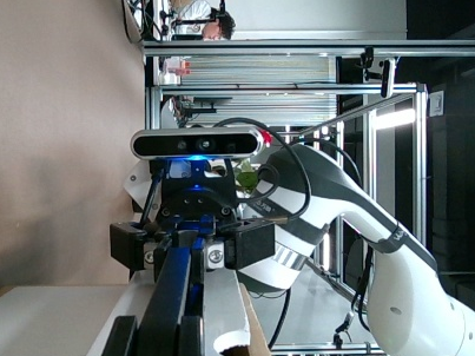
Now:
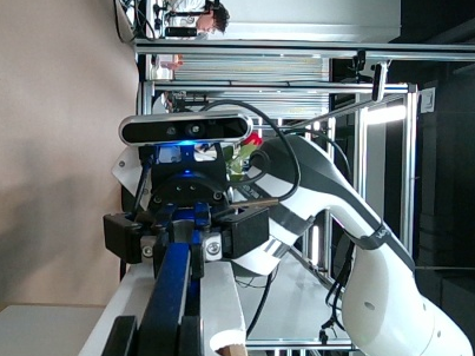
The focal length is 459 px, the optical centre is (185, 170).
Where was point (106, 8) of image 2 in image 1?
[115, 8]
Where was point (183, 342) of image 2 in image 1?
on the gripper
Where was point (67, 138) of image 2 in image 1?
[78, 131]
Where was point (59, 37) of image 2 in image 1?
[69, 29]
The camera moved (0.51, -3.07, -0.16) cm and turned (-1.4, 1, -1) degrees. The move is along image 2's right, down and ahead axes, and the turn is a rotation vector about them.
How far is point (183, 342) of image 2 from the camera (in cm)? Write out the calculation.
In image 1: it moves with the camera, so can't triangulate
Depth ≈ 14.0 cm
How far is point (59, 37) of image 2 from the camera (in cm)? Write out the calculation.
In image 1: (69, 29)
Lens distortion: small
Corrected for the turn = (69, 29) rotated by (1.4, -1, 1) degrees = (62, 14)
Parallax in y = 14 − 37 = -23 px
Pixels from centre = 14 − 170 = -156 px
Depth = (focal length × move down − pixels from centre × move ahead) / parallax = (459 × (-3.07) − (-156) × (-0.16)) / (-23) = (-1409.13 − 24.96) / (-23) = -1434.09 / (-23) = 62.4 cm
